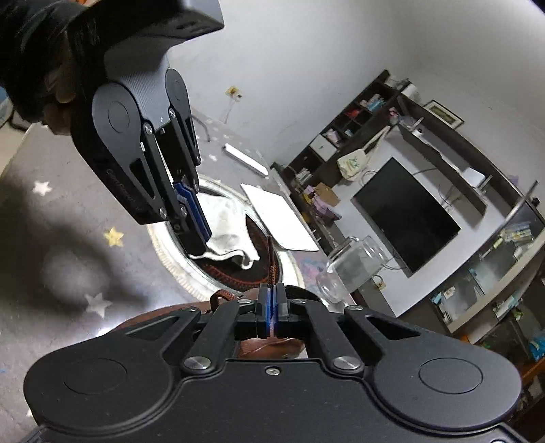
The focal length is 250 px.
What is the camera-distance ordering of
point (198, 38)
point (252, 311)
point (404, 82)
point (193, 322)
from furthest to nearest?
1. point (404, 82)
2. point (198, 38)
3. point (252, 311)
4. point (193, 322)

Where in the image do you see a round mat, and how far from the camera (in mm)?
[164,252], 288 mm

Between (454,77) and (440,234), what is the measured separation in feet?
5.777

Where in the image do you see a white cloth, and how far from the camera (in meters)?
(228, 235), 0.381 meters

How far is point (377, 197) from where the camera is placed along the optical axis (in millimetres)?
2457

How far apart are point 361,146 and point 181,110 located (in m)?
2.735

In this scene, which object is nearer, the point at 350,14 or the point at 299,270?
the point at 299,270

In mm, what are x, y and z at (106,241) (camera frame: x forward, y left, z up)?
(230, 179, -17)

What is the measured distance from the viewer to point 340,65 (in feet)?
6.960

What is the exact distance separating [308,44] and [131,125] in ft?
7.859

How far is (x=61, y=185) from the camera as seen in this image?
8.53 inches

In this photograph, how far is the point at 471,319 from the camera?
1.341 meters

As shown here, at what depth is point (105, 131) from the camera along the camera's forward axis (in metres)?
0.083

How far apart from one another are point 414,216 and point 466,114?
1219 mm

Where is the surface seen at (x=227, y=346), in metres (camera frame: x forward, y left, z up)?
(0.066, 0.013, -0.034)

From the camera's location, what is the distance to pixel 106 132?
0.273 ft

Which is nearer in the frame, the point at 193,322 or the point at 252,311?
the point at 193,322

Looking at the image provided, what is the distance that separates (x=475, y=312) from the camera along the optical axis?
132.8cm

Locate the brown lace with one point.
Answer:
(270, 259)

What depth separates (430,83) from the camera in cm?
208.3
